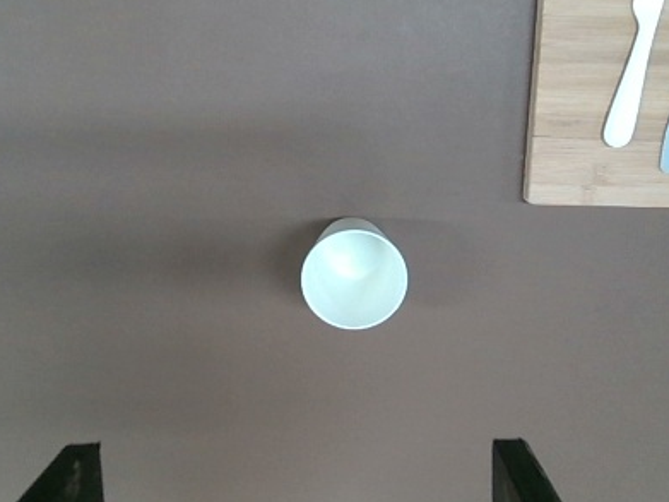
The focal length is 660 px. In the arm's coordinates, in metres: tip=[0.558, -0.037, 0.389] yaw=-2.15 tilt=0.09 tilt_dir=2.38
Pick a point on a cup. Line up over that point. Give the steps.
Cup: pixel (355, 280)
Spot straight below the gripper: (330, 183)
Gap right in the image ≈ 0.019 m
Gap up in the image ≈ -0.078 m
Image right, in the arm's axes = (cos(yaw), sin(yaw)) = (cos(-2.15), sin(-2.15)) = (-0.547, -0.837)
Image up, in the arm's axes = (-sin(yaw), cos(yaw)) = (0.837, -0.547)
Move = gap right × image right + gap up × image up = 0.019 × (-0.547, -0.837) + (-0.078) × (0.837, -0.547) = (-0.076, 0.027) m
New position = tip + move = (0.558, -0.037) + (-0.076, 0.027) = (0.482, -0.010) m
Length of the move = √((-0.076)² + 0.027²) = 0.081 m
Lined up already (within 0.02 m)? 0.081 ≥ 0.02, so no
